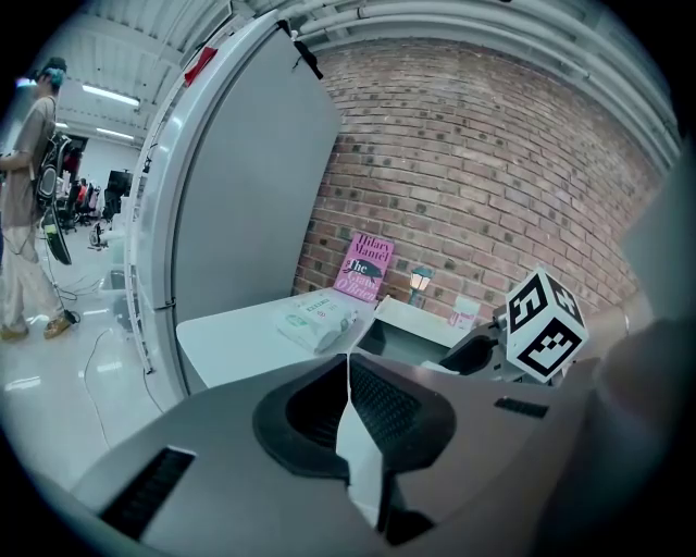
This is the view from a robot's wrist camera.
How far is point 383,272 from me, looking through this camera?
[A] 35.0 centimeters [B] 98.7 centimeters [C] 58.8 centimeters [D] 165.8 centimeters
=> C
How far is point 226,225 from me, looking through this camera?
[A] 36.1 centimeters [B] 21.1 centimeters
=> A
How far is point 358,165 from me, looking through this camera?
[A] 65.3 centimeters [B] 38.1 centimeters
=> A
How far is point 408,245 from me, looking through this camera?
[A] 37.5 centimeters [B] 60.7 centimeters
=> B
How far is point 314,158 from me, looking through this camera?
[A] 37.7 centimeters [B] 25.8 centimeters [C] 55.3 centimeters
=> C
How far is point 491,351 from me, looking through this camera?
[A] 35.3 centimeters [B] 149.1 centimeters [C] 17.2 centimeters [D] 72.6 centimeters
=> C
